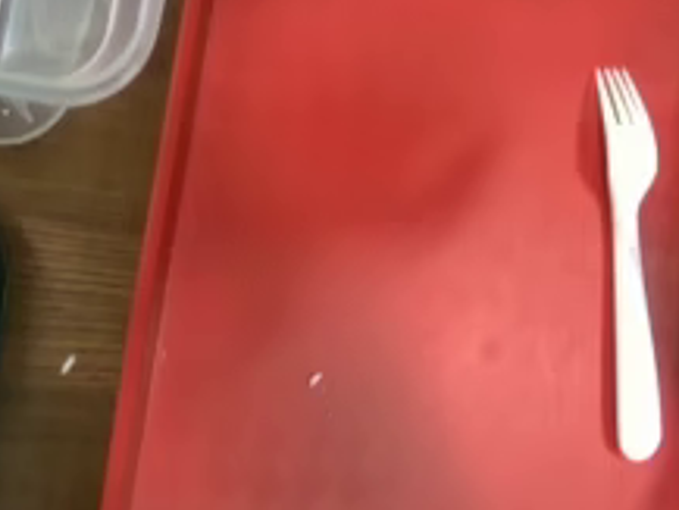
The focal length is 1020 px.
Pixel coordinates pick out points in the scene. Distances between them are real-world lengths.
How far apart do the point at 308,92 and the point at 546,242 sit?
0.12m

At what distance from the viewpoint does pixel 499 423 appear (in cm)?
39.7

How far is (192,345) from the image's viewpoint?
0.33m

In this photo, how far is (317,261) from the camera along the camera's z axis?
0.35 metres

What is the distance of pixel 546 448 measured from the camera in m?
0.41

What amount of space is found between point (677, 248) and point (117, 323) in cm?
24.7

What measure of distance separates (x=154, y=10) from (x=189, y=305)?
0.14 meters

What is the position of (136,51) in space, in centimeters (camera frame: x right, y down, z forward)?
(-4.2, -4.2, 20.3)

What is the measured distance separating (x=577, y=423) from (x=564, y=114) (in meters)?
0.12

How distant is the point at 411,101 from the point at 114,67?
0.18 m

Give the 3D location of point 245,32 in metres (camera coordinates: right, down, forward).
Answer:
(-0.031, -0.073, 0.329)

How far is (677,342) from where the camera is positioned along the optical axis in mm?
446

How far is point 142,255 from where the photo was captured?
0.32m

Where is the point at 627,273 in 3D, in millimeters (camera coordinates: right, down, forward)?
(114, 7, 426)

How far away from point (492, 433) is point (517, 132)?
0.373 ft

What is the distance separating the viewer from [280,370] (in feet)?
1.13

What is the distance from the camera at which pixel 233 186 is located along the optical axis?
0.33 metres

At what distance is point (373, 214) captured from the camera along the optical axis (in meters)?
0.36
